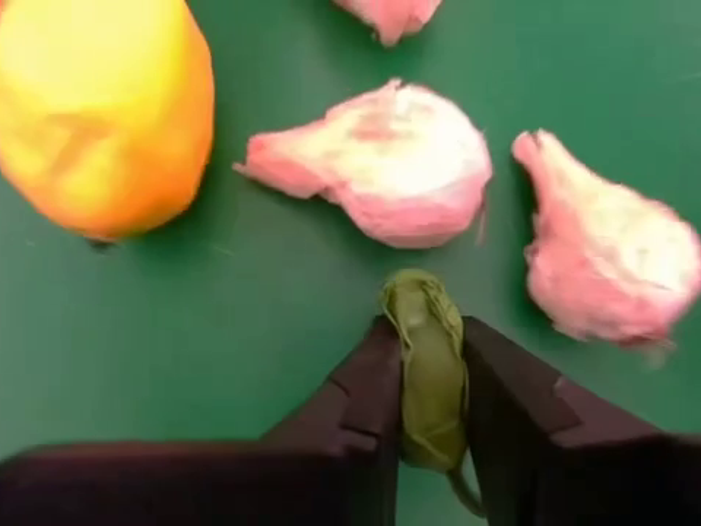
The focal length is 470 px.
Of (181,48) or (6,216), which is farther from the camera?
(6,216)

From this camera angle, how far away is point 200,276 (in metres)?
0.152

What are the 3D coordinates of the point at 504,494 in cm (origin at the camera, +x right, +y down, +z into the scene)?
(2.4, 3.6, 7.2)

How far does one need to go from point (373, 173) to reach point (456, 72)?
0.074m

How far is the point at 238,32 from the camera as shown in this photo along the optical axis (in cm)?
16.7

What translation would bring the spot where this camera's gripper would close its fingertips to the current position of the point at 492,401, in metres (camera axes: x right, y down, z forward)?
(0.008, 0.003, -0.033)

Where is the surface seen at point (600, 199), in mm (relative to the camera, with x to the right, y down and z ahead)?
(67, -17, 123)

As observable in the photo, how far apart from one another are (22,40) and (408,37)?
0.387ft

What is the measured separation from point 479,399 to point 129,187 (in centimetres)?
8.9

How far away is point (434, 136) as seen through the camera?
12.2cm

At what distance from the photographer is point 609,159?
0.167 metres

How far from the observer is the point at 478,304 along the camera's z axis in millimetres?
152

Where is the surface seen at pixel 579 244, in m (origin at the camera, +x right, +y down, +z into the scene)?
(0.059, -0.005, 0.118)

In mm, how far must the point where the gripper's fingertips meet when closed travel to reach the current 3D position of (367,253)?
52

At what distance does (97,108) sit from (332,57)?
90 mm

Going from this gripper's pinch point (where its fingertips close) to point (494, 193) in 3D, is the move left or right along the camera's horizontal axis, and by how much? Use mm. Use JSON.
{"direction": "right", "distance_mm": 34}

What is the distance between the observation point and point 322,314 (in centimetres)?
15.2

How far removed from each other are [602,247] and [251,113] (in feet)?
0.382

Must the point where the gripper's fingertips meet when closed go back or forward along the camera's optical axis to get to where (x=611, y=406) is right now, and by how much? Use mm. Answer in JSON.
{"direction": "back", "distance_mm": 46}

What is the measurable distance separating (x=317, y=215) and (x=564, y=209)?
7.5 centimetres

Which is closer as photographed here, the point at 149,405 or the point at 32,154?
the point at 32,154

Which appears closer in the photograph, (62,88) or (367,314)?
(62,88)

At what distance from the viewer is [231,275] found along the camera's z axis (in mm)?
152

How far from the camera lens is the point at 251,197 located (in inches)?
6.15

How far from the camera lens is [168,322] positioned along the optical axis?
0.148 metres
